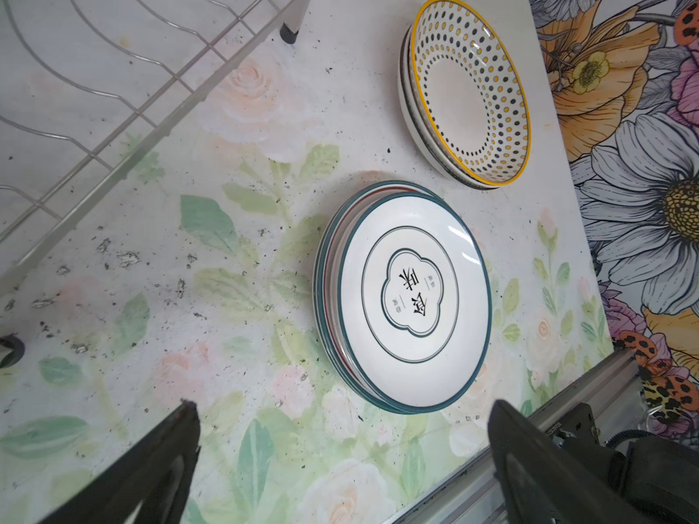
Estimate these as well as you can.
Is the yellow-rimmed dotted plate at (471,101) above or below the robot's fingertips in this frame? Above
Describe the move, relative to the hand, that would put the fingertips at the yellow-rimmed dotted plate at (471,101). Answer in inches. Right: 6.2 inches, up: 3.2 inches, forward: 13.8 inches
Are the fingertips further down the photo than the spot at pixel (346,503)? No
